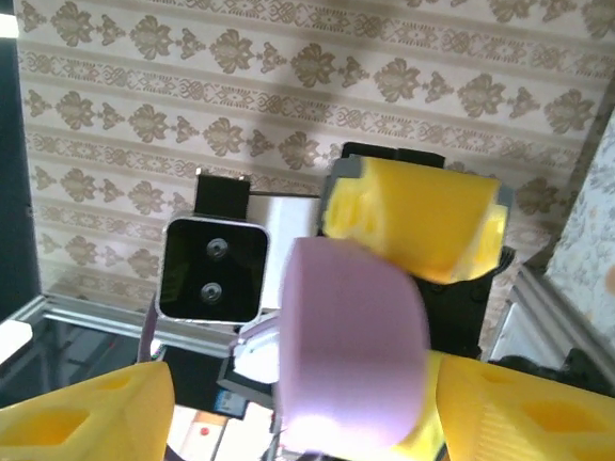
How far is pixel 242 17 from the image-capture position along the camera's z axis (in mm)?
648

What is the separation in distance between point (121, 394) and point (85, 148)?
31.53 inches

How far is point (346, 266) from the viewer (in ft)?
0.277

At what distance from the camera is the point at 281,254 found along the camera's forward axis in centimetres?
18.0

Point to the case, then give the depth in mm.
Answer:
(350, 338), 73 mm

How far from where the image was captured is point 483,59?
0.636 metres

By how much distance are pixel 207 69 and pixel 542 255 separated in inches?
26.13

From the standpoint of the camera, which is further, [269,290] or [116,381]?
[269,290]

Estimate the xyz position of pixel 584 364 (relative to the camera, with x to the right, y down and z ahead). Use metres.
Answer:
(0.346, 0.167, 0.525)

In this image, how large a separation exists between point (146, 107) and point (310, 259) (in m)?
0.725

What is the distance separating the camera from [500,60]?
2.081 ft

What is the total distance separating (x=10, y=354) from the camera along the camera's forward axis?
73.5 centimetres

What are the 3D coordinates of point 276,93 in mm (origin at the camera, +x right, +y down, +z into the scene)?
(-53, -228, 688)

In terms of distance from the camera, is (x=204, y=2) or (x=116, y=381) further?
(x=204, y=2)

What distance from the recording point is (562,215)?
71.1 cm

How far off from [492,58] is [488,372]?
672 millimetres

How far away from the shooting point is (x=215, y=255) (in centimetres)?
16.0

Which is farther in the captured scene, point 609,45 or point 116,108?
point 116,108
